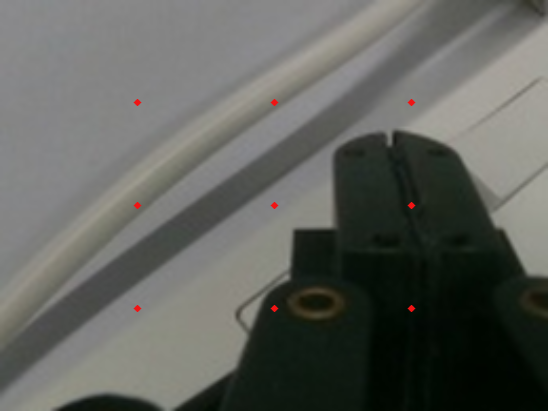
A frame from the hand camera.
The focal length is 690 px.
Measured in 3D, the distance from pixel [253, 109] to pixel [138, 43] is 4.8 cm.
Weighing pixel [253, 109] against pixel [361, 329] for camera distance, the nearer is pixel [361, 329].
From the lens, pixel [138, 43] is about 16.6 cm away.
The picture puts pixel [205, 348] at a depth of 10.9 cm.
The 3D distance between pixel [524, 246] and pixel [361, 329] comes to 5.8 cm.
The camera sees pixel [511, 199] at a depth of 11.9 cm.
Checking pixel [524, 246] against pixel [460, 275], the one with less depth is pixel [460, 275].
